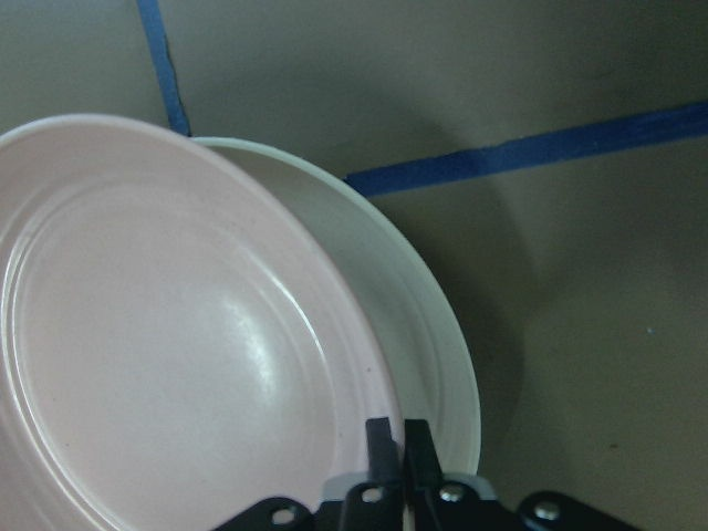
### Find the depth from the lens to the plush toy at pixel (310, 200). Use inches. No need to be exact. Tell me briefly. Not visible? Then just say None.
None

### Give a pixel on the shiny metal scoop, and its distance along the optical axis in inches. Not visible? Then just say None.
None

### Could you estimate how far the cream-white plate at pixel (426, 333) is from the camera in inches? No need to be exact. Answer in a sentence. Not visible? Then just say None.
Along the camera's viewing axis, the cream-white plate at pixel (426, 333) is 7 inches out.

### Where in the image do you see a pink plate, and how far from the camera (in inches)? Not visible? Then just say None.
(167, 354), 7 inches

